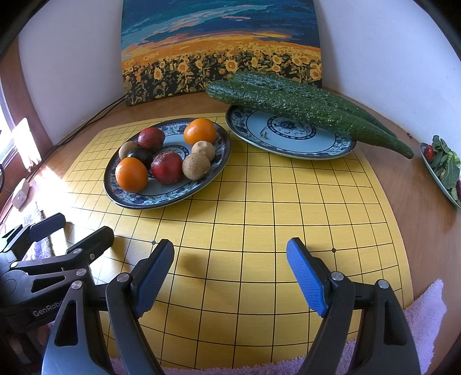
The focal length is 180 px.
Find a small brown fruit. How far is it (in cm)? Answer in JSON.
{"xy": [196, 164], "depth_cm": 14.6}
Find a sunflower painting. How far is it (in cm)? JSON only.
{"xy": [178, 46], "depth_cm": 29.1}
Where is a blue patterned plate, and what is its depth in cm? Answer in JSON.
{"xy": [277, 134], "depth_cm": 20.6}
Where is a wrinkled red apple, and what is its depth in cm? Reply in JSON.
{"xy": [167, 164], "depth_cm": 14.5}
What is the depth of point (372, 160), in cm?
18.2
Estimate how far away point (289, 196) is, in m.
0.153
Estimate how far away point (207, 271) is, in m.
0.116
